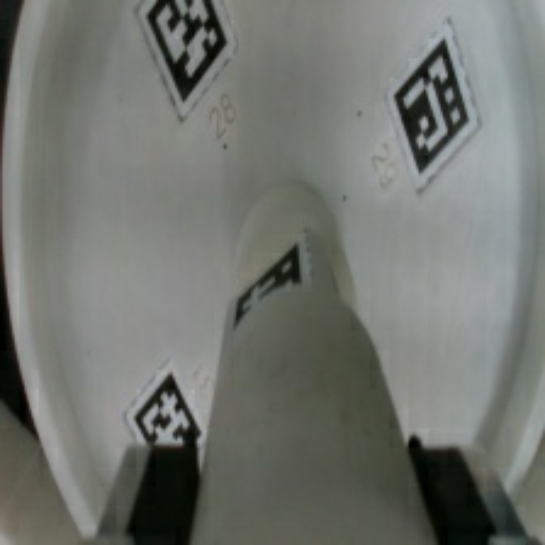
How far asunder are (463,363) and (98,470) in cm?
15.0

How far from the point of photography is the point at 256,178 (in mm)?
141

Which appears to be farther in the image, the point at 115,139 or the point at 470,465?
the point at 115,139

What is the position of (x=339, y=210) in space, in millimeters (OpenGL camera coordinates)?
(24, 12, -143)

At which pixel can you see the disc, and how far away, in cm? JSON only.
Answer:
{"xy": [98, 244], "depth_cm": 14.5}

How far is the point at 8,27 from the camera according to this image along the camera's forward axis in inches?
5.40

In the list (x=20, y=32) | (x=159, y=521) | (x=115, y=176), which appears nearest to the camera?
(x=159, y=521)

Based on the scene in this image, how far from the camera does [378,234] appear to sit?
145 millimetres

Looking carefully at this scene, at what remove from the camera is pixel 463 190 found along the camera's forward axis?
14.2cm

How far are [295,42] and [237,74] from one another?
0.021m

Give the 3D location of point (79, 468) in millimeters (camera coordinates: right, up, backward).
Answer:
(-77, -44, -151)

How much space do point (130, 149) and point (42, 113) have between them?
28mm

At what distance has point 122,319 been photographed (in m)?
0.150

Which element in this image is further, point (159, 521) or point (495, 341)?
point (495, 341)

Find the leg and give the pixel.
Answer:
[305, 366]

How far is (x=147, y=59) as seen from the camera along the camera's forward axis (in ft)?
0.440

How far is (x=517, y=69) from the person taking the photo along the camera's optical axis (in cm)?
13.3

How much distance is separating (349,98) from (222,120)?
0.149 ft

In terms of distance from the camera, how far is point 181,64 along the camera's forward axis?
0.135 meters
